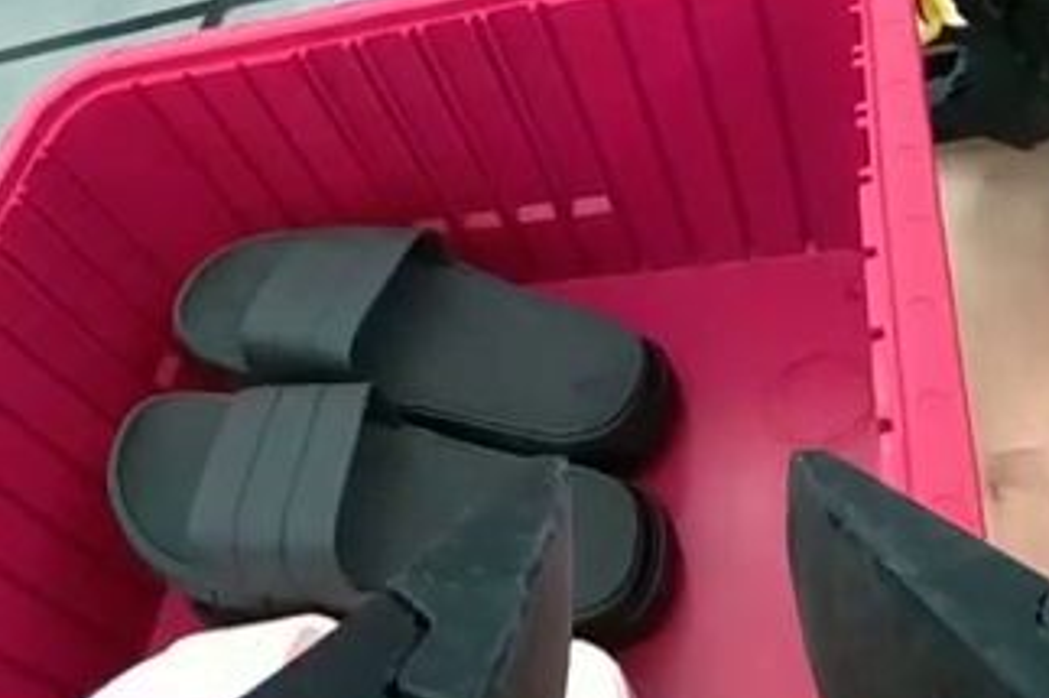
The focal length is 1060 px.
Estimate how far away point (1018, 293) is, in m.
0.555
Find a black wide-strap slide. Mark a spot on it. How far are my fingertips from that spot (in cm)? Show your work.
Where the fingertips would meet: pixel (674, 487), depth ≈ 11.0 cm
Black wide-strap slide: pixel (332, 303), depth ≈ 53.9 cm
Forward = object depth − fingertip depth = 53.9 − 11.0 = 42.9 cm
Right of the fingertips ≈ -13.5 cm
Down from the fingertips ≈ -1.9 cm
Straight-line distance = √(forward² + right² + down²) = √(42.9² + (-13.5)² + (-1.9)²) = 45.0 cm
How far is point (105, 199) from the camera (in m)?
0.577
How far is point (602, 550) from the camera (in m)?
0.481
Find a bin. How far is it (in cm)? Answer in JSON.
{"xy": [628, 112], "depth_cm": 53.4}
